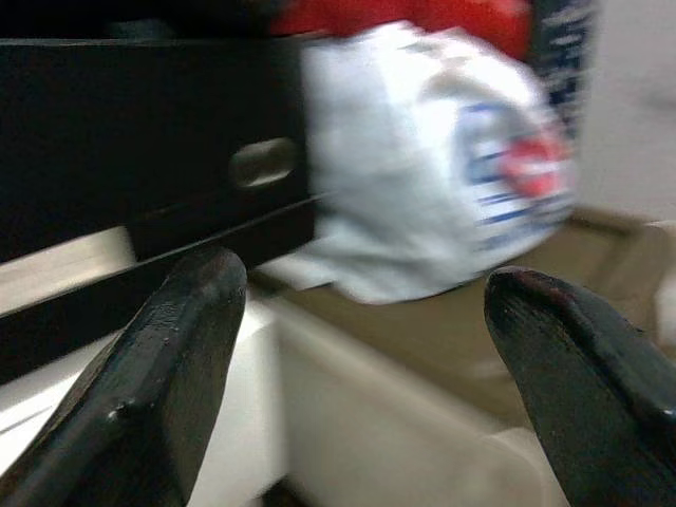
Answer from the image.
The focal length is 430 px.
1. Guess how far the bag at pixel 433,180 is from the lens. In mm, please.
332mm.
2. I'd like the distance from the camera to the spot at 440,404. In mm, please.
252mm.
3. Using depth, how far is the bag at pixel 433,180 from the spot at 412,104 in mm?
61mm.
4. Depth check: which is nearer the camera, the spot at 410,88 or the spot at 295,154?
The spot at 295,154.
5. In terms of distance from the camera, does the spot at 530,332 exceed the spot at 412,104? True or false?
False.
